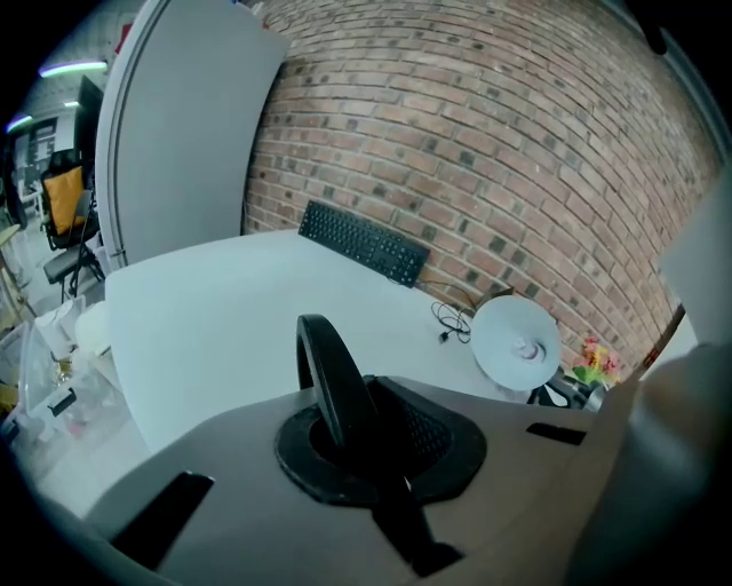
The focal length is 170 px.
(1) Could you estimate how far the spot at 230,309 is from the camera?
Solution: About 22.7 cm.
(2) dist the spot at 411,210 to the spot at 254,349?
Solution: Somewhere around 48.5 cm.
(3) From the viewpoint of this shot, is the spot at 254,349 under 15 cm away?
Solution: no
